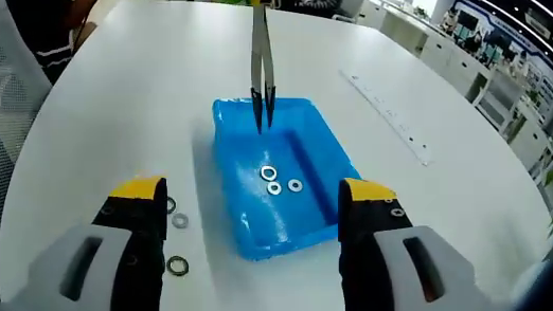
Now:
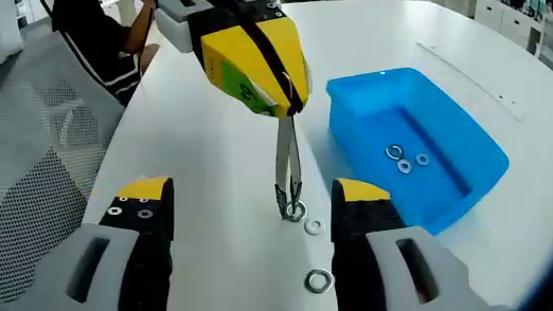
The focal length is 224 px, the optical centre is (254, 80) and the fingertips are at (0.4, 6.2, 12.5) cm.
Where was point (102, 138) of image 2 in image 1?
[28, 108]
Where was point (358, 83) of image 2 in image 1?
[247, 105]
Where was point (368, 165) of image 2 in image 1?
[237, 181]
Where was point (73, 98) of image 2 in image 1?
[9, 68]
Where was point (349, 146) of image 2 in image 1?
[222, 161]
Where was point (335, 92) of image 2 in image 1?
[220, 111]
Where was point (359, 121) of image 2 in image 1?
[239, 140]
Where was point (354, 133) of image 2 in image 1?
[230, 151]
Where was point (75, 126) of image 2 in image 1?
[8, 93]
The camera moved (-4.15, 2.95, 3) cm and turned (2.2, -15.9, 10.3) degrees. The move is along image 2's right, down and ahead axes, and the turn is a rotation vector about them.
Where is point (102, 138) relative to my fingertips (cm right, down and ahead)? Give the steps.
In image 1: (28, 108)
Lens distortion: too large to triangulate
Depth ≈ 24.4 cm
Right of the camera ≈ -20.5 cm
Down from the camera ≈ 7.7 cm
From the fingertips = (right, down, depth) - fingertips = (-20.5, 7.7, 24.4) - (0.4, 6.2, 12.5) = (-20.9, 1.5, 11.9) cm
Between the fingers? no
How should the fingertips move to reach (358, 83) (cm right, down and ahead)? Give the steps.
In image 1: (247, 105)
Lens distortion: too large to triangulate
Depth ≈ 21.2 cm
Right of the camera ≈ 10.6 cm
Down from the camera ≈ 0.2 cm
From the fingertips = (right, down, depth) - fingertips = (10.6, 0.2, 21.2) - (0.4, 6.2, 12.5) = (10.2, -6.0, 8.7) cm
Between the fingers? no
